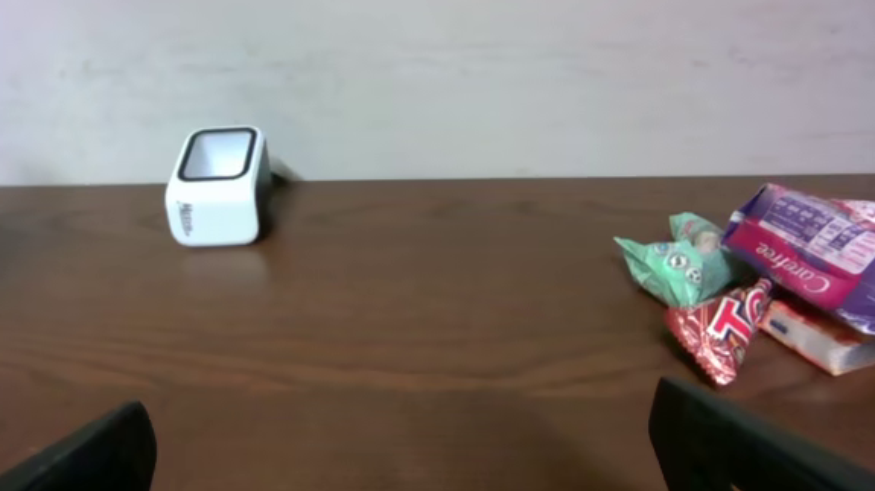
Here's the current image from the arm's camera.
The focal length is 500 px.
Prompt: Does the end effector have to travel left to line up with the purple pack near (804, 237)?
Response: Nope

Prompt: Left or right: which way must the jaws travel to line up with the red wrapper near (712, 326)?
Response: Right

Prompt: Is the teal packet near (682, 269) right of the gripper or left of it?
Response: Right

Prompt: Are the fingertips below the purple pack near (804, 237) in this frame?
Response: Yep

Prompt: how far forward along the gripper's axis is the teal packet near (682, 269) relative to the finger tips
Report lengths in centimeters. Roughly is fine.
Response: Approx. 26 cm

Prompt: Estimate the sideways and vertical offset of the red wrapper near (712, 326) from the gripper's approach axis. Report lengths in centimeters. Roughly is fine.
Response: Right by 20 cm, down by 10 cm

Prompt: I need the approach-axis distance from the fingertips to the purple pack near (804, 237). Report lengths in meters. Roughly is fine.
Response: Approx. 0.22 m

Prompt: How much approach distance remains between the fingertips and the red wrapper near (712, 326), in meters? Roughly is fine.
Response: Approx. 0.19 m

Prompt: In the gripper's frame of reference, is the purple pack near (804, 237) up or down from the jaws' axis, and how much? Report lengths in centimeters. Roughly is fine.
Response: Down by 5 cm

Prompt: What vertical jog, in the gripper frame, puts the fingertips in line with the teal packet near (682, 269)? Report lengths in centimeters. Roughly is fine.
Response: Down by 9 cm

